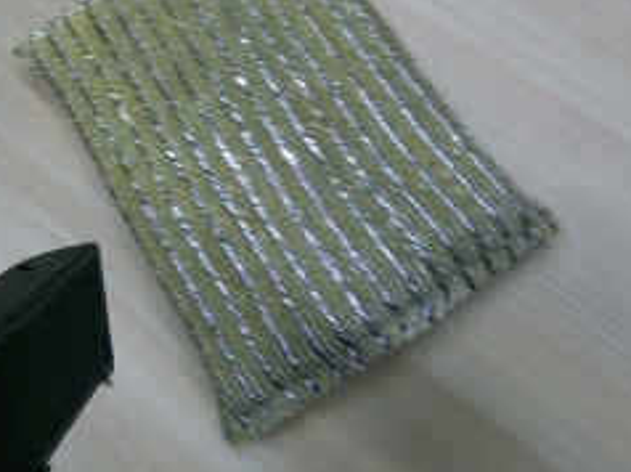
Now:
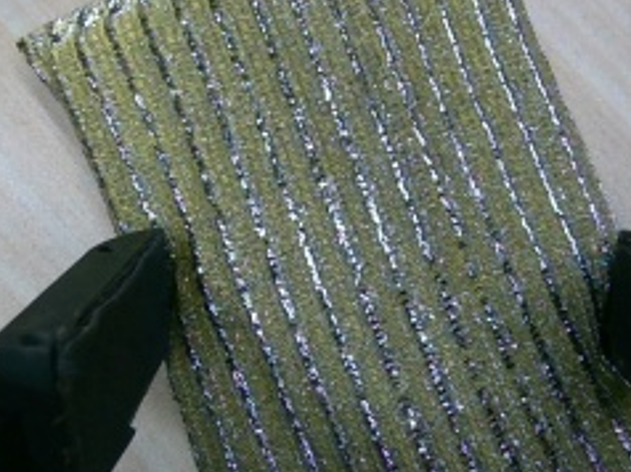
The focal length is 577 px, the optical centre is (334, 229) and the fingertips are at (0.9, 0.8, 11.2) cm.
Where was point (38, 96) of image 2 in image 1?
[38, 91]
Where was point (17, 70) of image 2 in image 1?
[16, 73]
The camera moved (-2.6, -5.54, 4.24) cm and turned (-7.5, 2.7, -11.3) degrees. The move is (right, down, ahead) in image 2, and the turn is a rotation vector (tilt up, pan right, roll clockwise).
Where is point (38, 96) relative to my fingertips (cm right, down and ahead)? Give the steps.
Match in image 1: (38, 91)
Lens distortion: small
Corrected for the turn = (38, 91) rotated by (7.5, -2.7, 11.3) degrees = (31, -60)
Parallax in y = -60 - 96 = -156 px
Pixels from centre = -60 - 229 = -289 px
Depth = (focal length * move down - pixels from centre * move ahead) / parallax = (577 * (-5.54) - (-289) * 4.24) / (-156) = (-3196.58 - (-1225.36)) / (-156) = -1971.22 / (-156) = 12.6 cm
Right of the camera = (x - centre x) * depth / focal length = (38 - 334) * 12.6 / 577 = -6.5 cm
Down from the camera = (y - centre y) * depth / focal length = (96 - 229) * 12.6 / 577 = -2.9 cm
Offset = (right, down, depth) - fingertips = (-6.5, -2.9, 12.6) - (0.9, 0.8, 11.2) = (-7.4, -3.7, 1.4) cm
If I closed now, would that point be between the fingertips? no
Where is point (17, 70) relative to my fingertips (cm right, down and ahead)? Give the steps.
Match in image 1: (16, 73)
Lens distortion: small
Corrected for the turn = (16, 73) rotated by (7.5, -2.7, 11.3) degrees = (9, -85)
Parallax in y = -85 - 70 = -155 px
Pixels from centre = -85 - 229 = -314 px
Depth = (focal length * move down - pixels from centre * move ahead) / parallax = (577 * (-5.54) - (-314) * 4.24) / (-155) = (-3196.58 - (-1331.36)) / (-155) = -1865.22 / (-155) = 12.0 cm
Right of the camera = (x - centre x) * depth / focal length = (17 - 334) * 12.0 / 577 = -6.6 cm
Down from the camera = (y - centre y) * depth / focal length = (70 - 229) * 12.0 / 577 = -3.3 cm
Offset = (right, down, depth) - fingertips = (-6.6, -3.3, 12.0) - (0.9, 0.8, 11.2) = (-7.5, -4.1, 0.8) cm
If I closed now, would that point be between the fingertips? no
